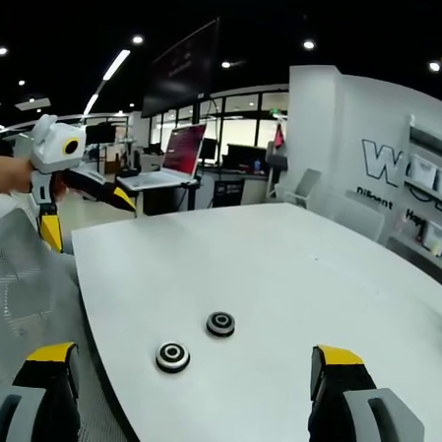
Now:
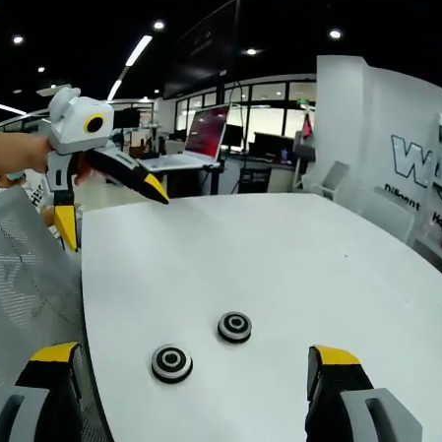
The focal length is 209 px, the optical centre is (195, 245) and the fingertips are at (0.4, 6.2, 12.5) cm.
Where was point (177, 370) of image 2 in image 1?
[177, 360]
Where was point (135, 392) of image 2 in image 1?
[143, 382]
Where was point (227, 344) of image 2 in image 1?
[215, 337]
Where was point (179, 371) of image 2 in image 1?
[179, 362]
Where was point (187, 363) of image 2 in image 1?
[185, 355]
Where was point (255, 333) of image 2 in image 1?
[238, 327]
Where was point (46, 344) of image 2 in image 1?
[44, 344]
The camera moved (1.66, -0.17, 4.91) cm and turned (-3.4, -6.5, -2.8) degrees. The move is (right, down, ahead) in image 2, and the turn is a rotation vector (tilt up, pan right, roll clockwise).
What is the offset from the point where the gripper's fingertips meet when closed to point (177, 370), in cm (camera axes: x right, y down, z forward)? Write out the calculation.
Same point in image 1: (177, 360)
Lens distortion: large, but it mostly cancels out here
Corrected for the turn = (177, 360) rotated by (3.4, 6.5, 2.8) degrees = (196, 343)
Disparity in y = 343 - 370 = -27 px
Pixels from centre = 343 - 245 = 98 px
Depth = (focal length · move down - pixels from centre · move ahead) / disparity = (209 · (-0.17) - 98 · 4.91) / (-27) = (-35.53 - 481.18) / (-27) = -516.71 / (-27) = 19.1 cm
Right of the camera ≈ -1.8 cm
Down from the camera ≈ 13.1 cm
Offset = (right, down, depth) - fingertips = (-1.8, 13.1, 19.1) - (0.4, 6.2, 12.5) = (-2.2, 6.9, 6.6) cm
If I closed now, would that point be between the fingertips? no
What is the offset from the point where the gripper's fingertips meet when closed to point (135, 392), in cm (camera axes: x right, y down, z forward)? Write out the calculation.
Same point in image 1: (143, 382)
Lens distortion: too large to triangulate
Depth by eye ≈ 17.1 cm
Right of the camera ≈ -6.2 cm
Down from the camera ≈ 15.2 cm
Offset = (right, down, depth) - fingertips = (-6.2, 15.2, 17.1) - (0.4, 6.2, 12.5) = (-6.6, 9.0, 4.6) cm
If I closed now, would that point be between the fingertips? no
